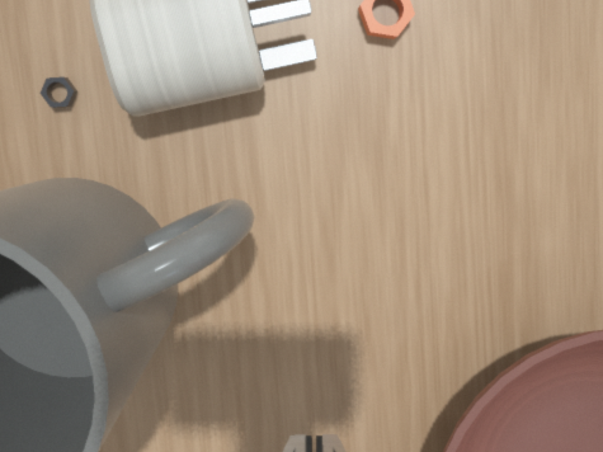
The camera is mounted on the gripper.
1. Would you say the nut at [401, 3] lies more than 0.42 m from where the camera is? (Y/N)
N
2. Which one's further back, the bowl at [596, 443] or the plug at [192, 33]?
The bowl
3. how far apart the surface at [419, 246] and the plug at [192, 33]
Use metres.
0.109 m
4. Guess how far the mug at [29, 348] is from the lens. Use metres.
0.246 m
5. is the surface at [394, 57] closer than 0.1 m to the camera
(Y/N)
N
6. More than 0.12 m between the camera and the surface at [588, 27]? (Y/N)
Y
